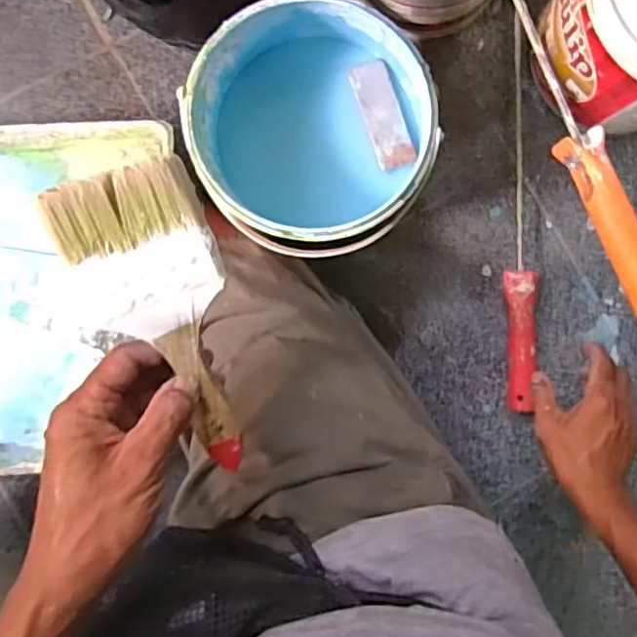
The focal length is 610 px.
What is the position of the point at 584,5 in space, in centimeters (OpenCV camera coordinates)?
(21.6, -25.5, 44.4)

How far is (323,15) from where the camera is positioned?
1.587 feet

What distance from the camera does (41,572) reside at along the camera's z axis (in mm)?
324

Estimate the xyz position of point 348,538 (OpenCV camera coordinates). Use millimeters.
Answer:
(23, 135, 409)

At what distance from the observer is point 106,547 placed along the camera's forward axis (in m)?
0.33

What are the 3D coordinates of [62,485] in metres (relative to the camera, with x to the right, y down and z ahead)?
(-0.116, 0.075, 0.327)

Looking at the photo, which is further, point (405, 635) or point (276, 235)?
point (276, 235)

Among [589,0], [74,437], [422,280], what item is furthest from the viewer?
[422,280]

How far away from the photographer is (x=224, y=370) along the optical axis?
1.529ft

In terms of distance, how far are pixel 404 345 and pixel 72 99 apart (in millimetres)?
426

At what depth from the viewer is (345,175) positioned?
53.7 cm

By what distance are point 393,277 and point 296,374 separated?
0.22 meters

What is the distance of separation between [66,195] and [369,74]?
11.85 inches

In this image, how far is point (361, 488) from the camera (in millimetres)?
426

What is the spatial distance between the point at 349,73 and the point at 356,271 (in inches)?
8.04

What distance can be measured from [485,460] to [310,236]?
33.6 centimetres

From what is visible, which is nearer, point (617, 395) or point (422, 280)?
point (617, 395)

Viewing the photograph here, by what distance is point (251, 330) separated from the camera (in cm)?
48.5

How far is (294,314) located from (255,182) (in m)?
0.13

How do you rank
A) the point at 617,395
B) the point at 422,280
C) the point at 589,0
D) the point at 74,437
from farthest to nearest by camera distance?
1. the point at 422,280
2. the point at 617,395
3. the point at 589,0
4. the point at 74,437

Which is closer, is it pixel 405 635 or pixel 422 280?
pixel 405 635

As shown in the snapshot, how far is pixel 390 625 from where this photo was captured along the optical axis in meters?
0.36

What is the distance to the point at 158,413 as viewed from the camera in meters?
0.34
